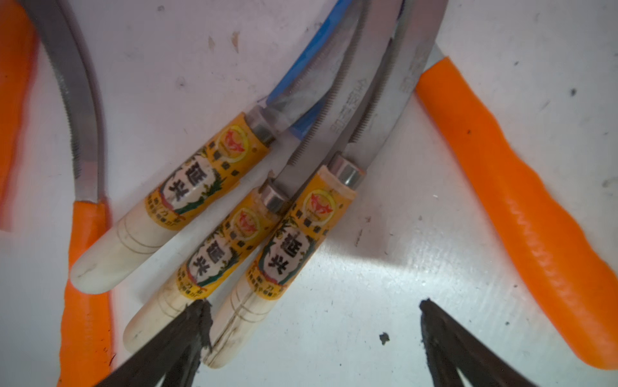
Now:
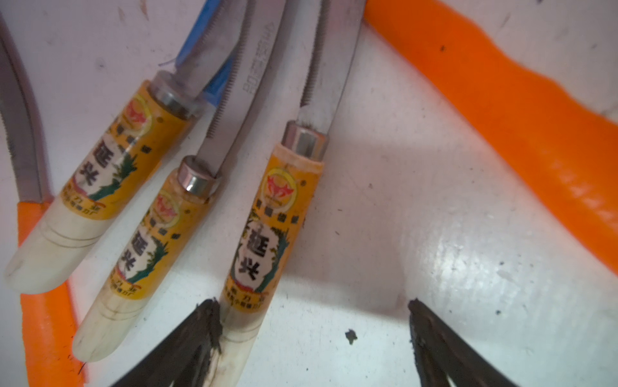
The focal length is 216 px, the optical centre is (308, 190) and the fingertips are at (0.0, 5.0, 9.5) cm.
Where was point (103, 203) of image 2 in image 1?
[184, 216]
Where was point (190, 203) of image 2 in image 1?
[271, 221]
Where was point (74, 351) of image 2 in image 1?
[127, 343]
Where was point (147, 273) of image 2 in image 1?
[216, 278]
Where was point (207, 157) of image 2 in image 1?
[285, 181]
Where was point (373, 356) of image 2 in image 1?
[401, 355]
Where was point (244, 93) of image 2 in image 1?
[330, 132]
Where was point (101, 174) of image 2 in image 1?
[191, 192]
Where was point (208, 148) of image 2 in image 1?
[288, 173]
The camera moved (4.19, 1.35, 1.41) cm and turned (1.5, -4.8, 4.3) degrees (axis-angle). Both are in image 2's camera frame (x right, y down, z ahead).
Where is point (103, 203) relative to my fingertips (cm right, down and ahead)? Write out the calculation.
Match in image 1: (184, 216)
Lens distortion: small
With the camera's turn undone = (184, 216) rotated by (-1.5, 4.8, -4.3) degrees = (209, 229)
Parallax in x = 209 - 103 = 106 px
Pixels from centre = 209 - 308 = -99 px
Depth = (focal length * move right - pixels from centre * move ahead) / parallax = (216 * 4.19 - (-99) * 1.41) / 106 = (905.04 - (-139.59)) / 106 = 1044.63 / 106 = 9.9 cm
Right of the camera = (x - centre x) * depth / focal length = (103 - 308) * 9.9 / 216 = -9.4 cm
Down from the camera = (y - centre y) * depth / focal length = (203 - 190) * 9.9 / 216 = 0.6 cm
From the fingertips = (right, down, depth) - fingertips = (-9.4, 0.6, 9.9) - (0.0, 5.0, 9.5) = (-9.4, -4.4, 0.4) cm
Between the fingers? no
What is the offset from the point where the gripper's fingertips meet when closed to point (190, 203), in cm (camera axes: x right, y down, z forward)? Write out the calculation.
Match in image 1: (271, 221)
Lens distortion: small
With the camera's turn undone = (271, 221) rotated by (-1.5, 4.8, -4.3) degrees = (292, 228)
Parallax in x = 292 - 190 = 102 px
Pixels from centre = 292 - 308 = -16 px
Depth = (focal length * move right - pixels from centre * move ahead) / parallax = (216 * 4.19 - (-16) * 1.41) / 102 = (905.04 - (-22.56)) / 102 = 927.6 / 102 = 9.1 cm
Right of the camera = (x - centre x) * depth / focal length = (190 - 308) * 9.1 / 216 = -5.0 cm
Down from the camera = (y - centre y) * depth / focal length = (203 - 190) * 9.1 / 216 = 0.5 cm
From the fingertips = (right, down, depth) - fingertips = (-5.0, 0.5, 9.1) - (0.0, 5.0, 9.5) = (-5.0, -4.5, -0.4) cm
Between the fingers? no
